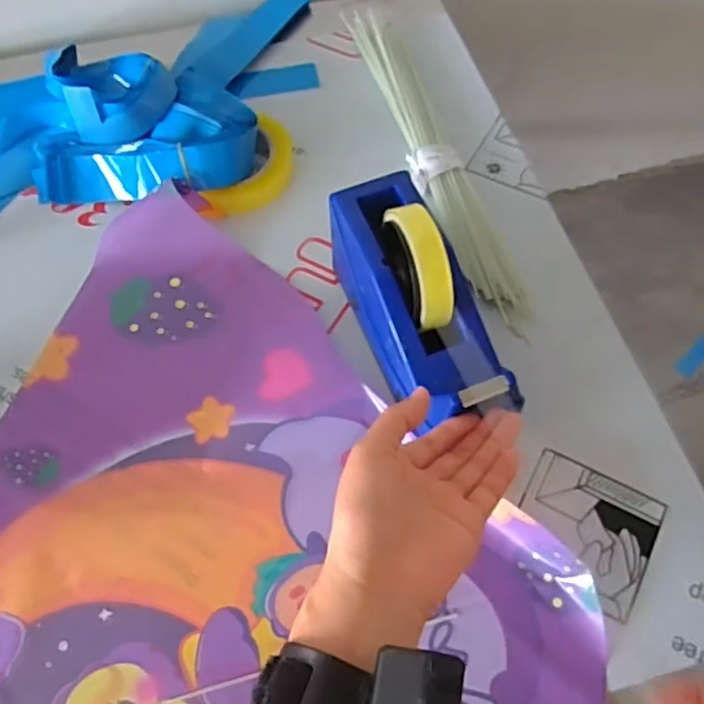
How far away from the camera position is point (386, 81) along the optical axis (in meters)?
0.68

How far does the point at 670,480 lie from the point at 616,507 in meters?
0.04

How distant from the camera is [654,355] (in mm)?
1089

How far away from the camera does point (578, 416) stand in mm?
500

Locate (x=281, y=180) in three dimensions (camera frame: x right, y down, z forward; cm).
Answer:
(-6.7, -16.3, 62.8)

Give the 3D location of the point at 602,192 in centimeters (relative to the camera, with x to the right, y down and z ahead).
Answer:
(48.1, -30.7, 126.3)

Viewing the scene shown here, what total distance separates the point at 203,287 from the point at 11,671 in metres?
0.31

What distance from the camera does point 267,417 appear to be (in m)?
0.51

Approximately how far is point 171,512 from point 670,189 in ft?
3.72

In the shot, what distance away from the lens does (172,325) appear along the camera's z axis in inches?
21.92

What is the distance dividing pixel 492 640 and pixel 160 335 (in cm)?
34.5

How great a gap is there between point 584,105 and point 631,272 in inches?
12.16

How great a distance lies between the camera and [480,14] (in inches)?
39.09

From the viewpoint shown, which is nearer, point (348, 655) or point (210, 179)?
point (348, 655)

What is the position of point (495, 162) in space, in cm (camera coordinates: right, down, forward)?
(13.7, -18.1, 63.1)

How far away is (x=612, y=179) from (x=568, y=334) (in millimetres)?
867

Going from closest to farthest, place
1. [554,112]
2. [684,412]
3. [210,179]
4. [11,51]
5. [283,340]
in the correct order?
[283,340]
[210,179]
[11,51]
[684,412]
[554,112]

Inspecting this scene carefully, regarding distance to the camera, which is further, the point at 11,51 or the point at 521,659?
the point at 11,51

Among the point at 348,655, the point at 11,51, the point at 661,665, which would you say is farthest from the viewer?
the point at 11,51

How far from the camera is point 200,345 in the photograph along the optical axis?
546 millimetres

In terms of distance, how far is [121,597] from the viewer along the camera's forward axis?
45.7 centimetres

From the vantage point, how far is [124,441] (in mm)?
507
